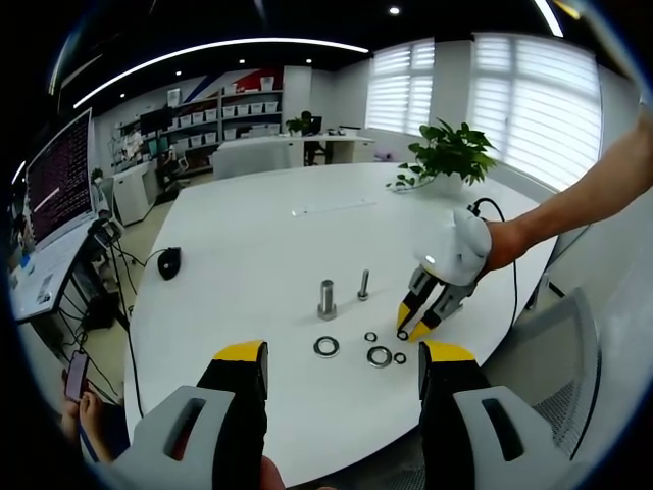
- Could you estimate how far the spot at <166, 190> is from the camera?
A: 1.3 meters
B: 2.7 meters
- B
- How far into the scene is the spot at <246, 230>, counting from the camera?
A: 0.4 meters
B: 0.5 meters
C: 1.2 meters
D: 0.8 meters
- B
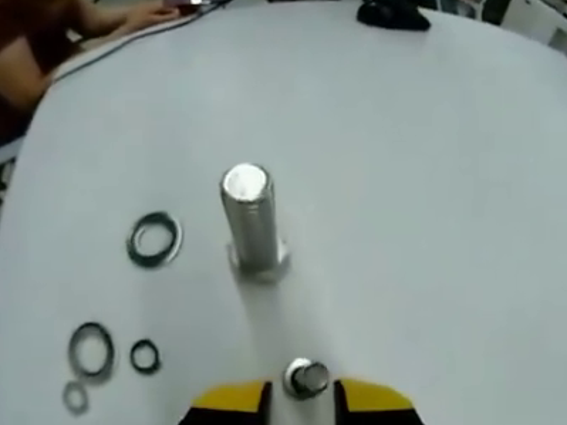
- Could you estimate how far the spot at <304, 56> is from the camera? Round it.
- 0.3 meters
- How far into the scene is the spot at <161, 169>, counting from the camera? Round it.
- 0.2 meters
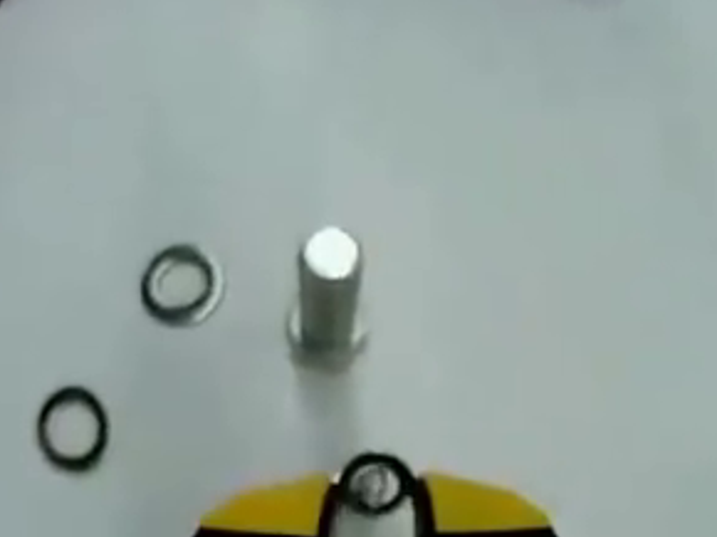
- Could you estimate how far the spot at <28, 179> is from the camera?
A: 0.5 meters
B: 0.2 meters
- B
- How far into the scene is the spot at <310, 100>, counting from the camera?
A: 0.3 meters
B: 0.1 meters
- A
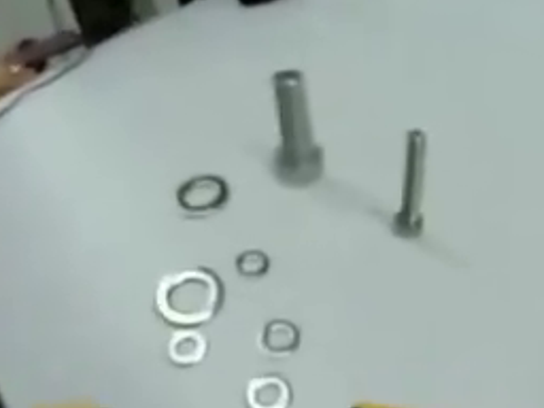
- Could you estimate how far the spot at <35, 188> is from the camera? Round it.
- 0.3 meters
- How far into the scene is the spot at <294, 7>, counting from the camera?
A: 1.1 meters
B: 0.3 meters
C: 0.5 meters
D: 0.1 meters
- C
